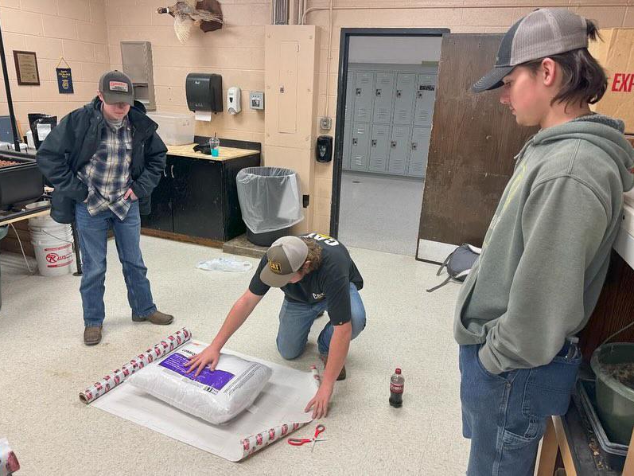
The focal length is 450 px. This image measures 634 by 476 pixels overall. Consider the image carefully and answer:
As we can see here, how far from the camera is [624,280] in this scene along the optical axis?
1.16 m

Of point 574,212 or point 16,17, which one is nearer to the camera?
point 574,212

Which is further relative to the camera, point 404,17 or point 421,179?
point 421,179

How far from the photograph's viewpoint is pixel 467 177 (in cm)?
383

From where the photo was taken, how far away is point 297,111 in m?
4.19

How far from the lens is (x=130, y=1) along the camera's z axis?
15.1ft

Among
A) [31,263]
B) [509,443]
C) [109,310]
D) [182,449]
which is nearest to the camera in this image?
[509,443]

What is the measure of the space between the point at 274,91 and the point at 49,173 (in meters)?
2.37

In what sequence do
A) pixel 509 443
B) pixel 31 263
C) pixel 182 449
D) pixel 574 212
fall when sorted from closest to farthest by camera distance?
pixel 574 212 < pixel 509 443 < pixel 182 449 < pixel 31 263

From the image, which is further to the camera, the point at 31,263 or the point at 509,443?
the point at 31,263

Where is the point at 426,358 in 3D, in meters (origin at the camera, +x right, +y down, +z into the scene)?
(0.64, 0.70, 2.63)

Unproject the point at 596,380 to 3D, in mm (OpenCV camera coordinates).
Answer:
(677, 346, 1100)

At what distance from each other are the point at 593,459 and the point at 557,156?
68 centimetres

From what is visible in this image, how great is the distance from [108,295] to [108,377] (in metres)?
1.15

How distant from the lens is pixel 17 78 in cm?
400

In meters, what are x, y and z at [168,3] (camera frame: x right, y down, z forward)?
(-1.48, -2.32, 4.48)

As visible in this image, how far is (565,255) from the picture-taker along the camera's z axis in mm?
880

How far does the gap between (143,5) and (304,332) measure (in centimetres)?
393

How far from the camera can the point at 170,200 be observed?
14.1 ft

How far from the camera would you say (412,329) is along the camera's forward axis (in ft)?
9.72

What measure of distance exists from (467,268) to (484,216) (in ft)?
1.70

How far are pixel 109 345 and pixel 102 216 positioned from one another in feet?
2.44

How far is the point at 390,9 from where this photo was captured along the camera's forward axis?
382 cm
